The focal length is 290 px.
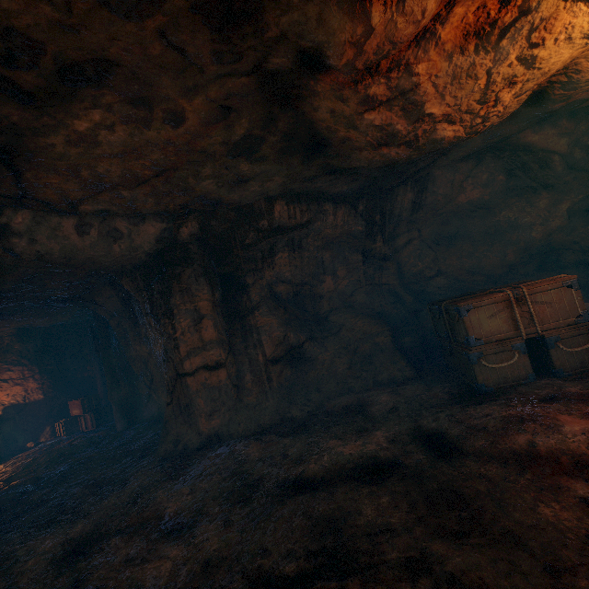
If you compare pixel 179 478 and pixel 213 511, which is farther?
pixel 179 478

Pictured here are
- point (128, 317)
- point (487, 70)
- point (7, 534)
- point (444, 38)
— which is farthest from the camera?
point (128, 317)

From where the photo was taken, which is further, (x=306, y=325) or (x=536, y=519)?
(x=306, y=325)

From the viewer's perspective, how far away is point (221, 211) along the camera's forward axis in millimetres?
6922

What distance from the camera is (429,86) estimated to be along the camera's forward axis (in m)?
3.95

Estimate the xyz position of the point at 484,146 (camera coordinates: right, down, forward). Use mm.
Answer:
(4777, -3713, 7402)

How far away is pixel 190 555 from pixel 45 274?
6333 mm

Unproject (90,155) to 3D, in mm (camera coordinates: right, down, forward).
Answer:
(-2926, -2001, 4227)

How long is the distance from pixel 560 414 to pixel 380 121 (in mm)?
4808

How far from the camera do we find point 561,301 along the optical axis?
532 cm

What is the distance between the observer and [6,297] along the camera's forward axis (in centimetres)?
705

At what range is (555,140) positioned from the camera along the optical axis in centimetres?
706

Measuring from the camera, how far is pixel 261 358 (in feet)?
24.3

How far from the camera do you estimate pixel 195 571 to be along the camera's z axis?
9.81 ft

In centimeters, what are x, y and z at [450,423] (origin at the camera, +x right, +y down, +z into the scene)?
(242, 200, 457)

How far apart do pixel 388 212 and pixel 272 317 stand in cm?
461

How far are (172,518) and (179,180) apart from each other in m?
5.36

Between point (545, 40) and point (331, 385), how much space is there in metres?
7.15

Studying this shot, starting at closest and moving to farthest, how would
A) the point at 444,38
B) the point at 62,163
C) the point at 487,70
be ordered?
the point at 444,38 → the point at 487,70 → the point at 62,163

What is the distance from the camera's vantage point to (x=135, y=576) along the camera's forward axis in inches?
123

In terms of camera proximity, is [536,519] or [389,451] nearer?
[536,519]

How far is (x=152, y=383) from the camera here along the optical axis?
9.10m

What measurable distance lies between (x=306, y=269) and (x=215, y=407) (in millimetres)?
4493
